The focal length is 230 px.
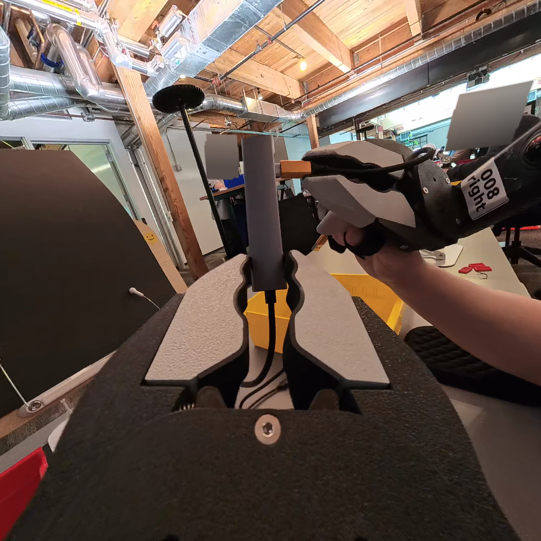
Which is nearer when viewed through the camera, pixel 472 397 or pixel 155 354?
pixel 155 354

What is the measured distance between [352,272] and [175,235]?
470.7 cm

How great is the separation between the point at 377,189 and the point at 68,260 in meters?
0.46

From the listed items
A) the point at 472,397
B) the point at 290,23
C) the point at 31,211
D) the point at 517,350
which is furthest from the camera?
the point at 290,23

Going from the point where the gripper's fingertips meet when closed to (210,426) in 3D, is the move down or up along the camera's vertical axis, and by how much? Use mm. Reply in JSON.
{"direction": "down", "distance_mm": 43}

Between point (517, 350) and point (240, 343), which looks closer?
point (240, 343)

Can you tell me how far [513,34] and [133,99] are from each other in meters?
6.02

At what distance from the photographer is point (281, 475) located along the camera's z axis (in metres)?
0.04

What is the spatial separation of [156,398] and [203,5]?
330.2cm

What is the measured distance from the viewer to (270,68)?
15.240ft

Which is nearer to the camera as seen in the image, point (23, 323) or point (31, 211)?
point (23, 323)

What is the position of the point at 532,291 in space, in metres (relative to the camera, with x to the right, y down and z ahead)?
(1.769, 0.142, 1.535)

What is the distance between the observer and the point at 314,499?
0.132 feet

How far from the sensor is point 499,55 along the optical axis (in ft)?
12.99

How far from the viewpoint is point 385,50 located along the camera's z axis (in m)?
4.36

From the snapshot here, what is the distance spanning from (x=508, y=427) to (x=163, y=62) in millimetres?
3510

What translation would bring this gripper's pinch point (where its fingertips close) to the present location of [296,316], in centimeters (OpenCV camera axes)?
(1.1, 2.6, -6.0)

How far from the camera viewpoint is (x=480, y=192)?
0.608 feet

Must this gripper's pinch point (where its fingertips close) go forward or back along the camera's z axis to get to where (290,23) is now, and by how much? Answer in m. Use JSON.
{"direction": "forward", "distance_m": 2.554}

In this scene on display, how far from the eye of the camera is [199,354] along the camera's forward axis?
69mm

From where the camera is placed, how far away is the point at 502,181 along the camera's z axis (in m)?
0.17

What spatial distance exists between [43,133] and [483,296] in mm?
4496

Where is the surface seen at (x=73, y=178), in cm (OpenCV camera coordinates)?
(-38.5, -18.0, 44.5)

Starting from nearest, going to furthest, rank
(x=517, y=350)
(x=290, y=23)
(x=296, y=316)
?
(x=296, y=316) < (x=517, y=350) < (x=290, y=23)

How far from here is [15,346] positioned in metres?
0.30

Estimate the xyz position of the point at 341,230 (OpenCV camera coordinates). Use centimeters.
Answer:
(6.1, -3.5, 19.5)

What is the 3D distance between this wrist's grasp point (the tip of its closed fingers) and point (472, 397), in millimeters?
368
